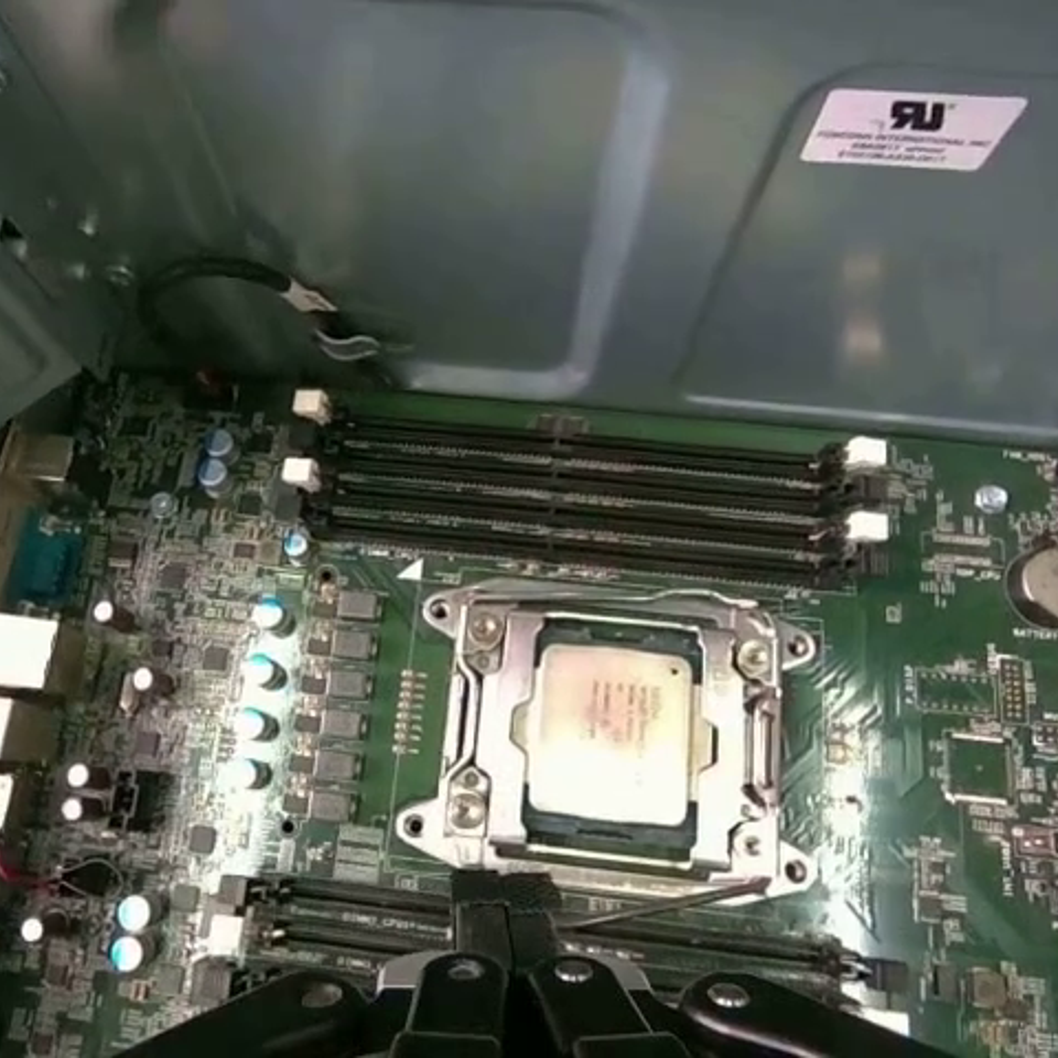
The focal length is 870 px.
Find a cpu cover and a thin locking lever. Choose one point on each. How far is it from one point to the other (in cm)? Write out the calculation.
Cpu cover: at (768, 761), depth ≈ 21.5 cm
Thin locking lever: at (721, 895), depth ≈ 21.0 cm
Difference across the image ≈ 3.4 cm
Depth difference = 21.5 - 21.0 = 0.5 cm
Straight-line distance = sqrt(difference across the image^2 + depth difference^2) = sqrt(3.4^2 + 0.5^2) = 3.4 cm
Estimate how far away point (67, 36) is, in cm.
14.5
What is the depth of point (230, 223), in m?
0.194
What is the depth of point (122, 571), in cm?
24.3
